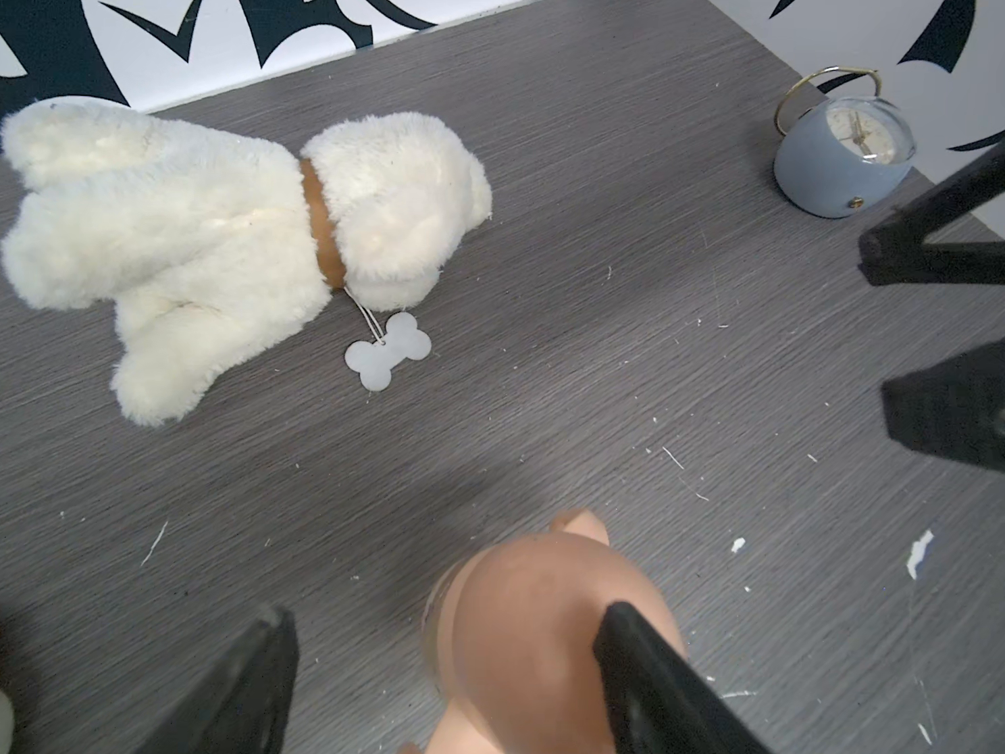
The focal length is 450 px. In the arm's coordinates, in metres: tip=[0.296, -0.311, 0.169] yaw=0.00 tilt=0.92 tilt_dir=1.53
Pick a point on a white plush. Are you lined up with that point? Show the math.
White plush: at (163, 219)
Spot straight below the gripper: (422, 616)
Gap right in the picture ≈ -0.123 m
Gap up in the picture ≈ 0.153 m
Picture right, in the arm's axes = (cos(yaw), sin(yaw)) = (cos(0.00), sin(0.00)) = (1.000, 0.000)
Picture up, in the arm's axes = (-sin(yaw), cos(yaw)) = (0.000, 1.000)
Move = gap right × picture right + gap up × picture up = -0.123 × (1.000, 0.000) + 0.153 × (0.000, 1.000) = (-0.123, 0.153) m
New position = tip + move = (0.296, -0.311) + (-0.123, 0.153) = (0.173, -0.158) m
Distance to move = √((-0.123)² + 0.153²) = 0.196 m
Lined up (within 0.02 m)? 0.196 ≥ 0.02, so no
